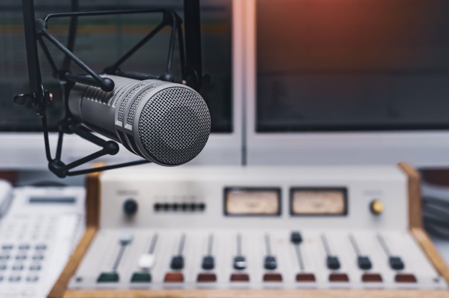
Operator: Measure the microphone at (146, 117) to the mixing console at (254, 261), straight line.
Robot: ~31.1 centimeters
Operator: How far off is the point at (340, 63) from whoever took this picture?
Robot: ~102.2 centimeters
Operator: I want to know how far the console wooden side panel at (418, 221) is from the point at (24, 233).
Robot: ~46.6 centimeters
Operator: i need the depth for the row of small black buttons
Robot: ~91.1 centimeters
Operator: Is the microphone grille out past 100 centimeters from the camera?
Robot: No
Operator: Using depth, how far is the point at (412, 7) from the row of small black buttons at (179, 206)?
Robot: ~40.9 centimeters
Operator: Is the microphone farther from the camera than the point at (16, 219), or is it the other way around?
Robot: The point at (16, 219)
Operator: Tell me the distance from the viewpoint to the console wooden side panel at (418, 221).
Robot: ~90.3 centimeters
